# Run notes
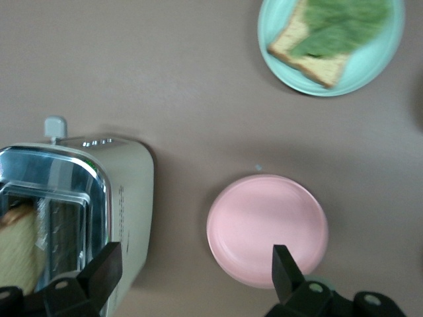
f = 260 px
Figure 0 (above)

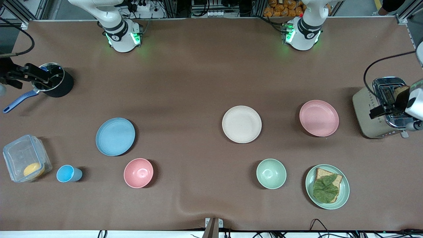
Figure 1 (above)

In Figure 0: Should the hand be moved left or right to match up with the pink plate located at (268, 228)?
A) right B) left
A
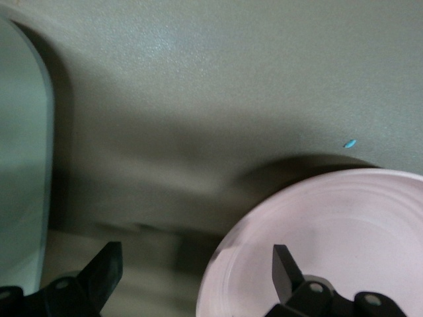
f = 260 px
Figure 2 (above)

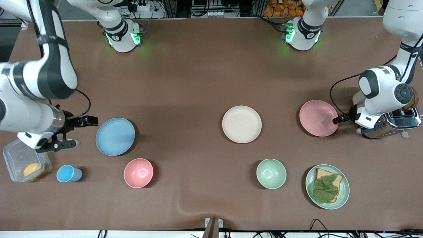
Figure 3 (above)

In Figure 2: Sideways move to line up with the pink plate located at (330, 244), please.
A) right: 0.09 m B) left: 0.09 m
A
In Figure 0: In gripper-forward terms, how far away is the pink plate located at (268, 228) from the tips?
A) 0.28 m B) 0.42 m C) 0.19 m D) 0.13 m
A
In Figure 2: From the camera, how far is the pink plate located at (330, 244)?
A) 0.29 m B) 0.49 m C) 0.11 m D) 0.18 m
D
